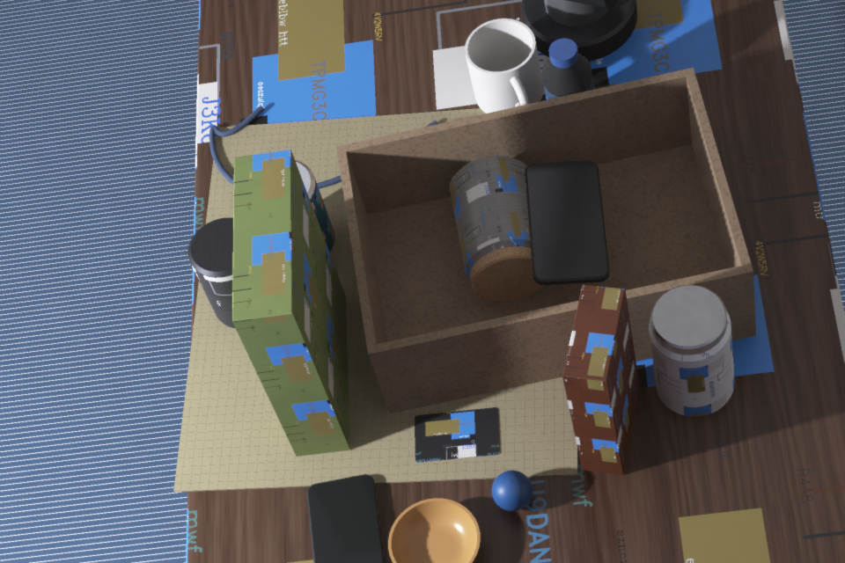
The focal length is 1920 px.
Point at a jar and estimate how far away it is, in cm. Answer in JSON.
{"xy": [495, 227], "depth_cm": 195.9}
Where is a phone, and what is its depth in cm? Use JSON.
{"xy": [566, 223], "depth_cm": 196.1}
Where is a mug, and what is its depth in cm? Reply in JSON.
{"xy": [503, 65], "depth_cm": 218.5}
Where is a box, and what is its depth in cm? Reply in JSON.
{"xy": [290, 303], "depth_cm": 173.9}
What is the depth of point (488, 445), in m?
1.927
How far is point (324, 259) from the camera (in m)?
1.945
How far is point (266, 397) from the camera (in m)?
2.002
